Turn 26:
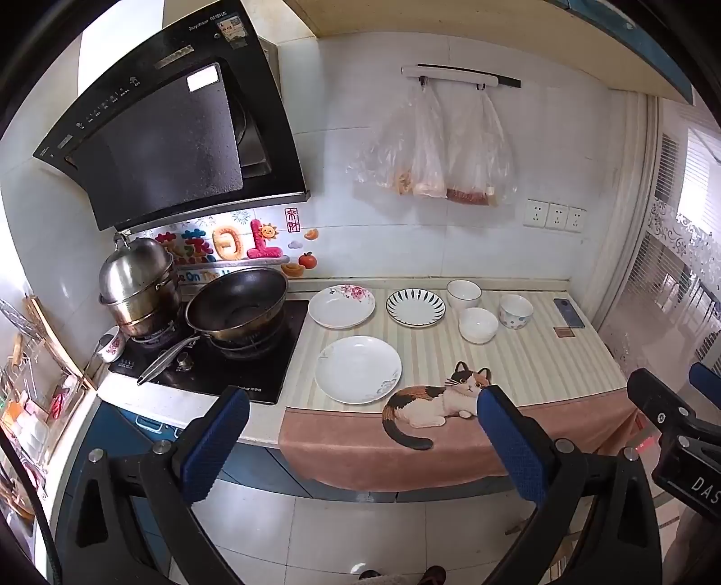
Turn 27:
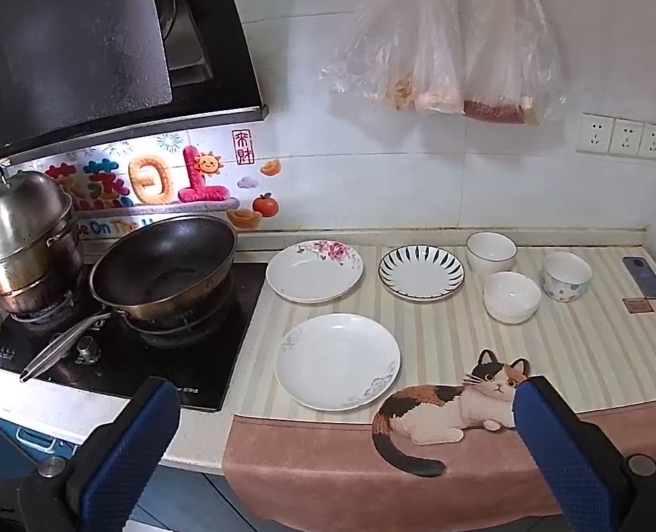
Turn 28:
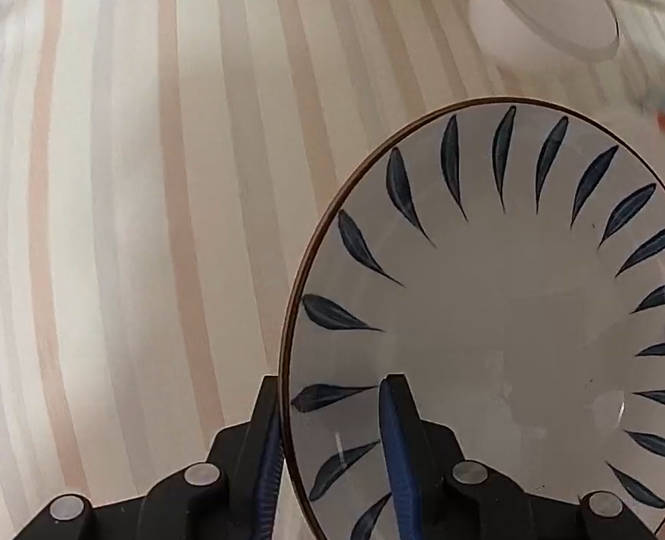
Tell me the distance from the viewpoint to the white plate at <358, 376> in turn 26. 0.636 m.
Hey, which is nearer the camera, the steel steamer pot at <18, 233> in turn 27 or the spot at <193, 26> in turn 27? The spot at <193, 26> in turn 27.
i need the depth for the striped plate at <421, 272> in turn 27 0.828 m.
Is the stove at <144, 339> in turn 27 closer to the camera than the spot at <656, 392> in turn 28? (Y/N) N.
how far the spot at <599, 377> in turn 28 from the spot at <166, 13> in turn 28 0.316 m.
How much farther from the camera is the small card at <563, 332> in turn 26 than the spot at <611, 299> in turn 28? 0.510 m.
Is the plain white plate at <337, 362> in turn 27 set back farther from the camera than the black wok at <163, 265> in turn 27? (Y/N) N.
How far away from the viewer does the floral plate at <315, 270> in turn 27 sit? 0.872 m.
